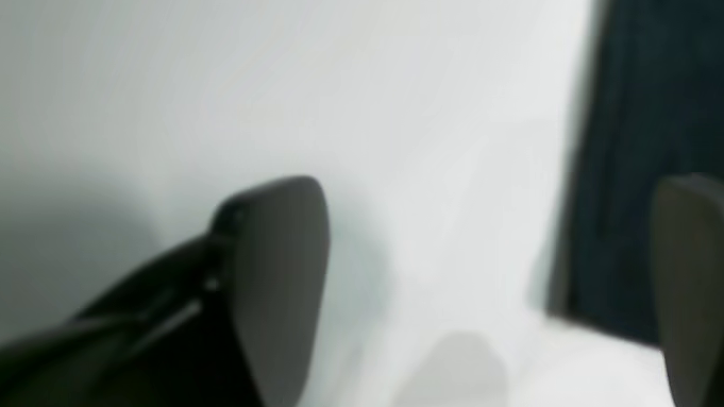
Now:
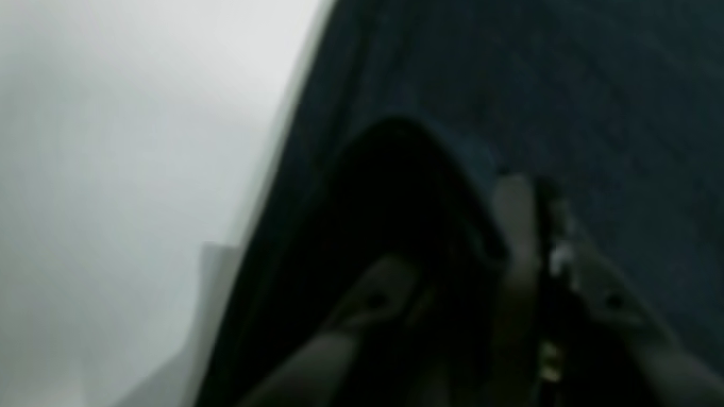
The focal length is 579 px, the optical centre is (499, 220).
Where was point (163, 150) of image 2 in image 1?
out of view
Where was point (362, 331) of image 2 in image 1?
on the gripper
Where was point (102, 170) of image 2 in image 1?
out of view
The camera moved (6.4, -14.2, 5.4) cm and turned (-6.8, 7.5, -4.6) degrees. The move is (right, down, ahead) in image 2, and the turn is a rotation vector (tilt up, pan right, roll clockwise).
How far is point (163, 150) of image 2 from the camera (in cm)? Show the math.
Match in image 1: out of view, so can't triangulate
Estimated depth ~ 15.4 cm
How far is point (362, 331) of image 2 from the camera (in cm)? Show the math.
Match in image 1: it moves with the camera, so can't triangulate
Estimated depth ~ 8.2 cm
